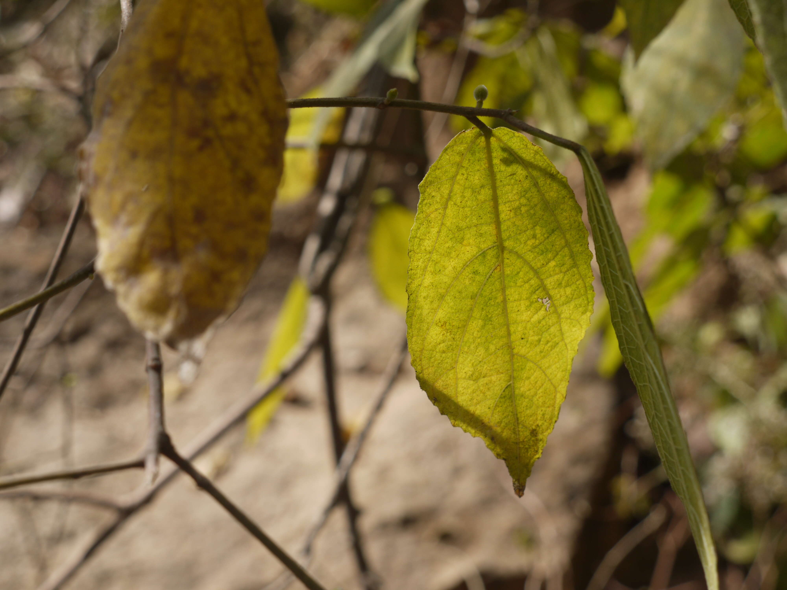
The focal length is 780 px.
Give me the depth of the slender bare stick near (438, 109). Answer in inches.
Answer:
~6.3 inches
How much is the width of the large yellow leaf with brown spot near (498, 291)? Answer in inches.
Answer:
~1.6 inches
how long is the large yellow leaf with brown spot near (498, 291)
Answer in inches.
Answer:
~3.2 inches
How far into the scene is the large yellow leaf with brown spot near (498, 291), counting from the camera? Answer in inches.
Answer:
~7.0 inches
